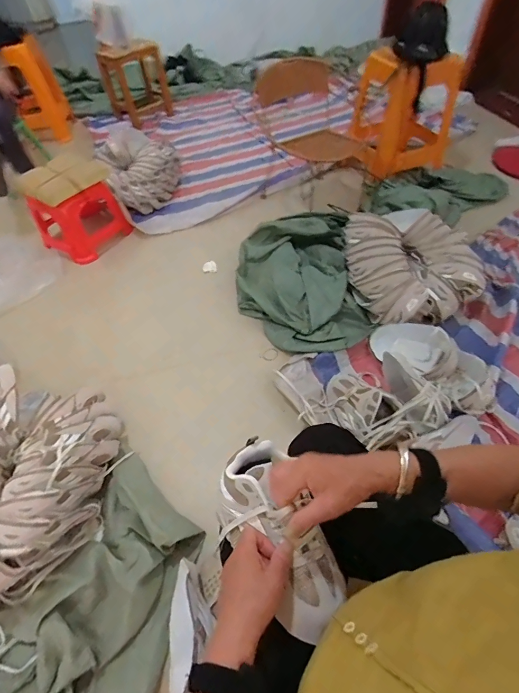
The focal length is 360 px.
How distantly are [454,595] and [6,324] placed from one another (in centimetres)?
135.8

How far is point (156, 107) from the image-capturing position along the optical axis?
2190 millimetres

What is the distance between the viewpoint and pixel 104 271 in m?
1.375

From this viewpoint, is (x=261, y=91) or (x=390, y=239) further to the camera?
(x=261, y=91)

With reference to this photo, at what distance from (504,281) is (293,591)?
49.28 inches

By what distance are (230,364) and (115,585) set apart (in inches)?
26.26

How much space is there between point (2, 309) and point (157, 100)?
1.693m

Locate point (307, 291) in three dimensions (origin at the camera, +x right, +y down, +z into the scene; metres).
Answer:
(0.160, -0.182, 1.173)

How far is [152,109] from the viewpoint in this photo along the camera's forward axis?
2200mm

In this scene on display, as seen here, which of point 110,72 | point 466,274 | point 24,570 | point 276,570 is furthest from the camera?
point 110,72

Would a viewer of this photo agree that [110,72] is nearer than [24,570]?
No

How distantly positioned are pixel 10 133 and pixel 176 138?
97.4cm

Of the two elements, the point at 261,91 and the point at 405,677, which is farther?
the point at 261,91

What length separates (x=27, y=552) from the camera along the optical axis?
682mm

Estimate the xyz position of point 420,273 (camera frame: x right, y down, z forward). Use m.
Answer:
(0.509, -0.231, 1.119)

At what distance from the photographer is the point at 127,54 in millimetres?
1991

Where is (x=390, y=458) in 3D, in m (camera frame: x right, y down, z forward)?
(0.150, 0.128, 0.405)

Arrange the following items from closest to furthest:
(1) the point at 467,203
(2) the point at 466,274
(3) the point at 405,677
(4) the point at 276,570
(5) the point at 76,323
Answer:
(3) the point at 405,677 → (4) the point at 276,570 → (2) the point at 466,274 → (5) the point at 76,323 → (1) the point at 467,203

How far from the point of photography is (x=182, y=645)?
0.685 metres

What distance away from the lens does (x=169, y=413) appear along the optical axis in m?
1.243

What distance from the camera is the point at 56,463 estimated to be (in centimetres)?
78.2

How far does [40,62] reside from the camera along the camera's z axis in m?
2.085

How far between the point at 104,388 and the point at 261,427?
545 millimetres
